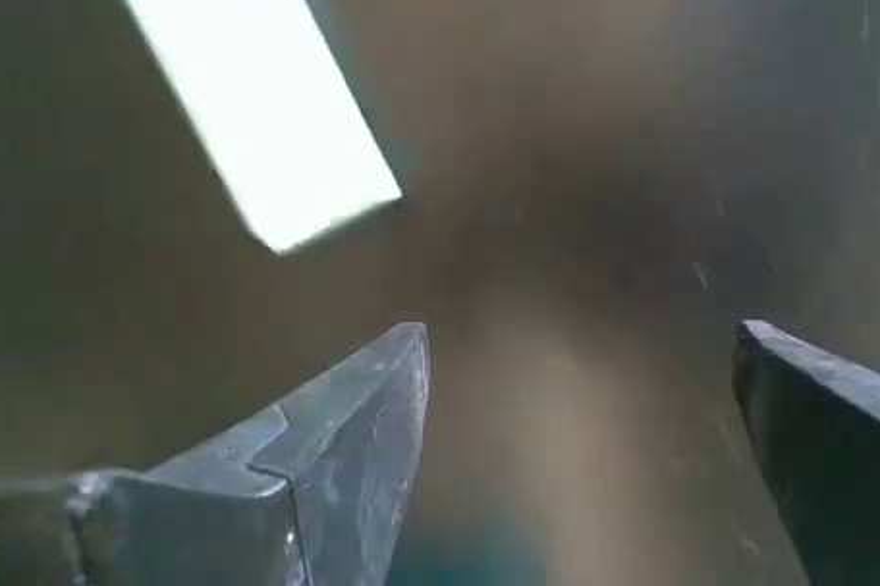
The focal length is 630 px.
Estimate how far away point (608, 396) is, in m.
0.150
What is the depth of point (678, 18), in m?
0.136
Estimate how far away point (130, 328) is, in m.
0.156
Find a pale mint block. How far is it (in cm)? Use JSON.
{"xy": [259, 81], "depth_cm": 14.4}
